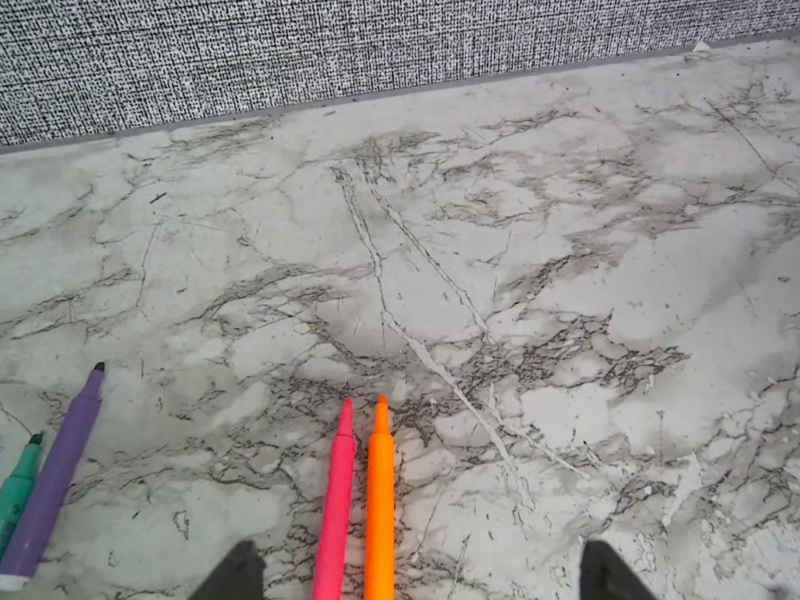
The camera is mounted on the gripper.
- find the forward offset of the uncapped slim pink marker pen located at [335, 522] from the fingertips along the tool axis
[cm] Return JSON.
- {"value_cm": 12.6}
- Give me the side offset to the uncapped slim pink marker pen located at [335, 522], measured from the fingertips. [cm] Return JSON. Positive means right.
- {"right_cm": -4.4}
